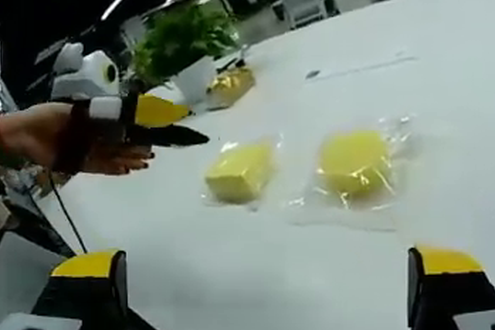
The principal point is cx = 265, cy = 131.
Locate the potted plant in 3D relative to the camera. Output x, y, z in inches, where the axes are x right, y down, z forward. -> (-10.3, -10.1, 35.5)
